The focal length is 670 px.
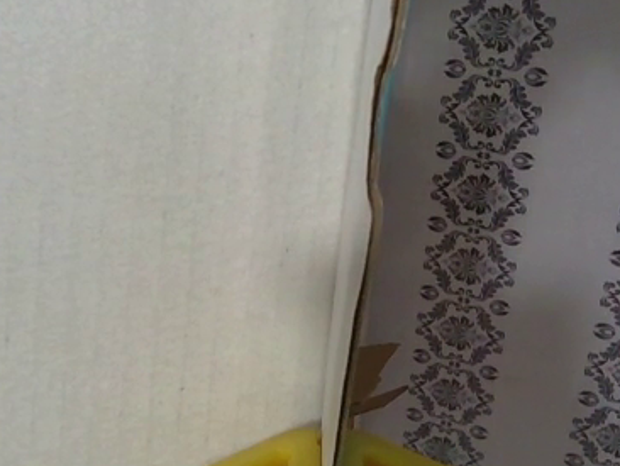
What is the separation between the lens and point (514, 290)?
50.9 cm

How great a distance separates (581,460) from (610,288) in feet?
0.50

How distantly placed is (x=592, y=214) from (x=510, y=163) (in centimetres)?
6.6

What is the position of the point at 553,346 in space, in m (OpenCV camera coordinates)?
(0.186, 0.087, 0.511)

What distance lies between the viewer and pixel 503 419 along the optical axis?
0.55m

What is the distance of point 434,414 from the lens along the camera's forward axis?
1.889ft

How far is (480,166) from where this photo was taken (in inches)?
19.16

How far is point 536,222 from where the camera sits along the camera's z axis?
48.5cm

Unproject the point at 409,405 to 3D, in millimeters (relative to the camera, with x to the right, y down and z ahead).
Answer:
(86, 150, 583)

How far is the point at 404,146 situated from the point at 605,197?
0.15 meters

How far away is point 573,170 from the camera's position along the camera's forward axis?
1.513 ft

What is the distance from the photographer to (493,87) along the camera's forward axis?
0.46m

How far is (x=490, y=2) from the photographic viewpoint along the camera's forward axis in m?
0.45

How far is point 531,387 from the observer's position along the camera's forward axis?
53.0cm

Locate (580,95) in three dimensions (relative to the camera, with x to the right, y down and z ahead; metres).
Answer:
(0.182, -0.092, 0.443)

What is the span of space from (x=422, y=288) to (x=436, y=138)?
0.409 ft
